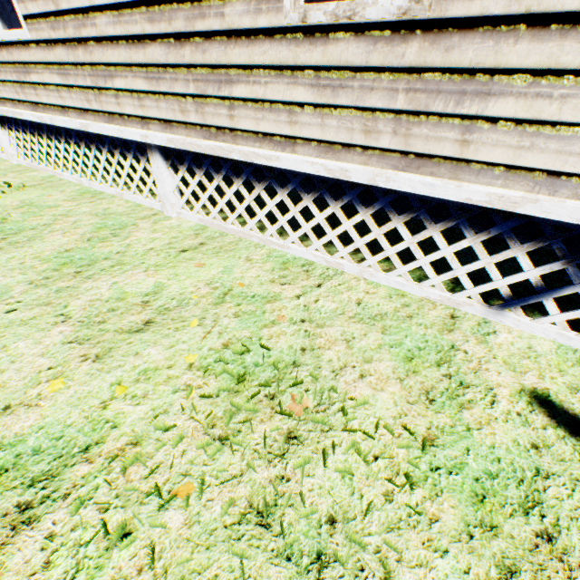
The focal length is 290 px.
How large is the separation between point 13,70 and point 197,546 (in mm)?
6656

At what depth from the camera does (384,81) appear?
79.1 inches

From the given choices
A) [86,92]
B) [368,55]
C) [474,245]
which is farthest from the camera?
[86,92]

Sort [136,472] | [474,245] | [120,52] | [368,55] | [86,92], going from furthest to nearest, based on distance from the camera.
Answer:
[86,92]
[120,52]
[474,245]
[368,55]
[136,472]

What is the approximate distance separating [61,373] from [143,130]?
9.63 feet

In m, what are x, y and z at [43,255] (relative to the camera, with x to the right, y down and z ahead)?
(-2.78, -0.39, 3.28)

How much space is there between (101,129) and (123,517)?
4365 millimetres

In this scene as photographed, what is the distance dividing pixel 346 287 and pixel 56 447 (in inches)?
95.3

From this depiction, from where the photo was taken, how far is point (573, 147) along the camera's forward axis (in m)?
1.69

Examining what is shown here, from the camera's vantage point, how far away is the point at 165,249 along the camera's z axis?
3.41 metres

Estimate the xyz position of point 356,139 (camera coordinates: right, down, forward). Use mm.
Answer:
(528, -1196, 2299)

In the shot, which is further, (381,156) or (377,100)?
(381,156)

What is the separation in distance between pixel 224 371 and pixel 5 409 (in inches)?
52.9

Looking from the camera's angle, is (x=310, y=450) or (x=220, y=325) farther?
(x=220, y=325)

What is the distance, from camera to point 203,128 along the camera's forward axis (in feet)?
10.0

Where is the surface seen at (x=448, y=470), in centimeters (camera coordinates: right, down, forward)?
(85, 98, 157)

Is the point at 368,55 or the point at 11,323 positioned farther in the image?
the point at 11,323

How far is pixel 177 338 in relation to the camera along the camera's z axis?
2.30 meters

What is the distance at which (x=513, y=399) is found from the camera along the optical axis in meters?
1.92

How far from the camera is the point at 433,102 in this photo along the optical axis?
1.93 meters

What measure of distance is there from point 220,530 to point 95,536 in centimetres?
56

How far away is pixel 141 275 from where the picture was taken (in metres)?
2.98

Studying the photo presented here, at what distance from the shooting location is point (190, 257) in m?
3.28
